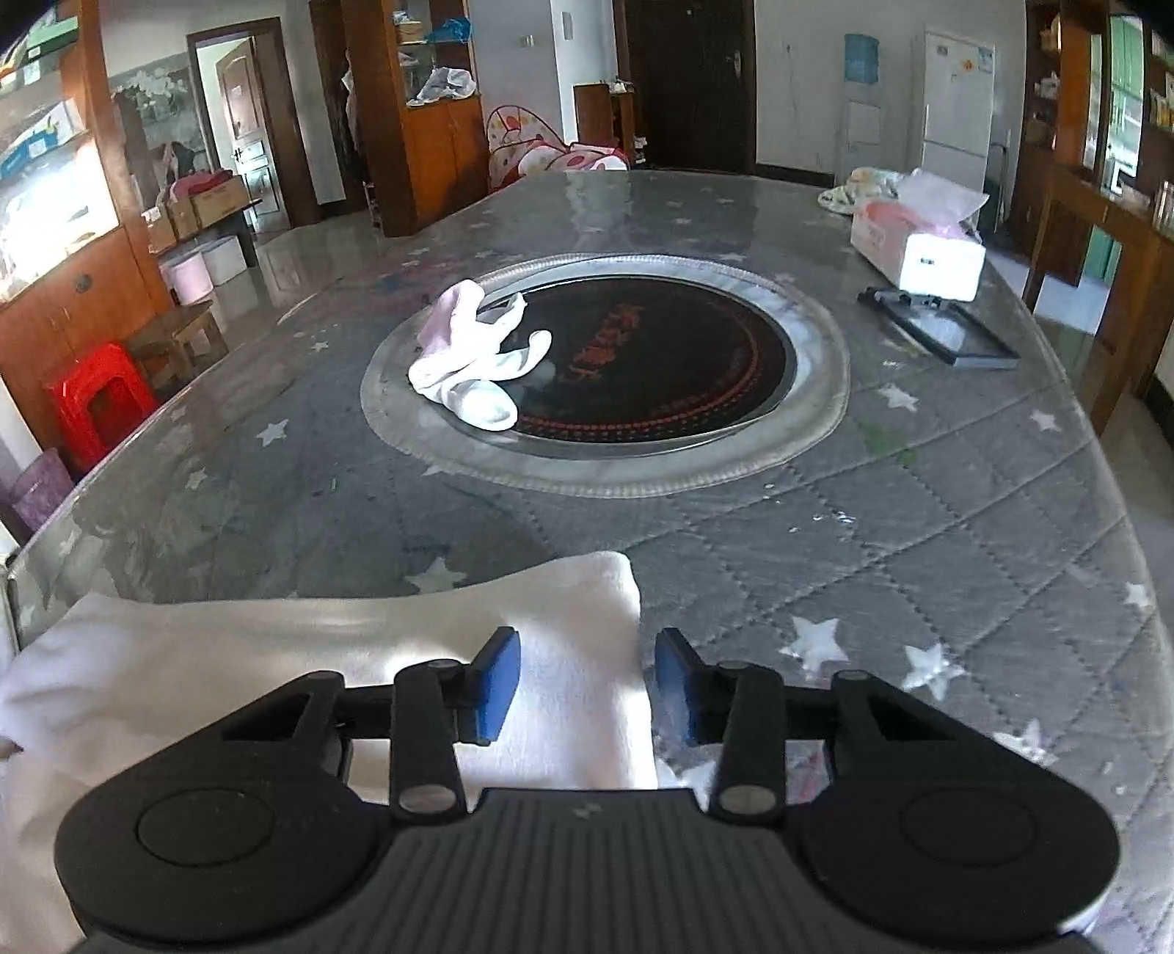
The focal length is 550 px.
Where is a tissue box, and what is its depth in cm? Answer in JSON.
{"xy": [923, 260], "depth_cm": 35.3}
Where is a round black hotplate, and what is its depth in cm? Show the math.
Position in the image: (650, 359)
Edge pixels: (544, 359), (794, 359)
Apparent size = 794 - 544 = 250 px
True size: about 15.7 cm
Depth = focal length * true size / apparent size = 550 * 15.7 / 250 = 34.5 cm
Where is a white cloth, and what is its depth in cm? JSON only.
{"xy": [580, 680], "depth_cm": 15.0}
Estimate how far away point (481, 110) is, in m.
2.918
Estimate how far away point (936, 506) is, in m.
0.215
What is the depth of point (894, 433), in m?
0.254
